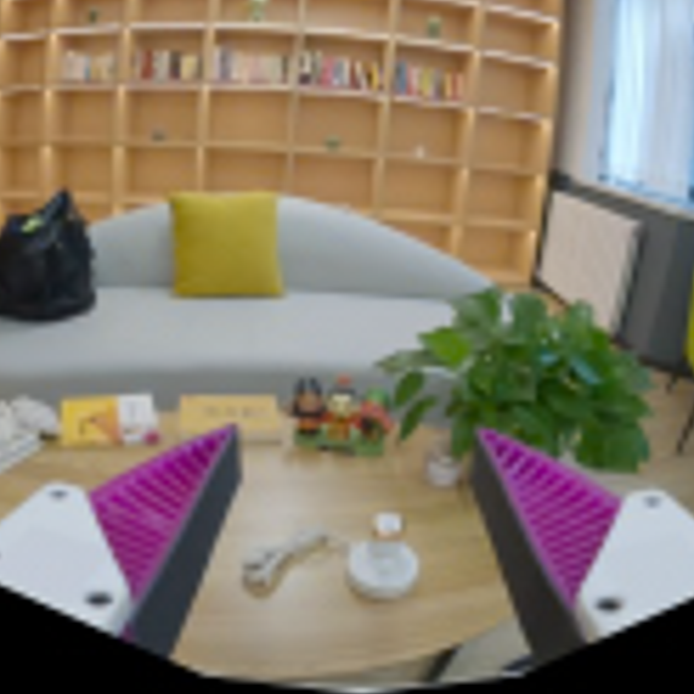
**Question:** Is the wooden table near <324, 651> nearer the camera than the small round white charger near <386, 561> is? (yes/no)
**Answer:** yes

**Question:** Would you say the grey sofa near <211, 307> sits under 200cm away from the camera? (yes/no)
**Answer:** yes

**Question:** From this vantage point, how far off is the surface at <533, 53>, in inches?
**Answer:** I'd estimate 110.3in.

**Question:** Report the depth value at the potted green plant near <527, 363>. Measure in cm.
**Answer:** The depth is 75.0cm.

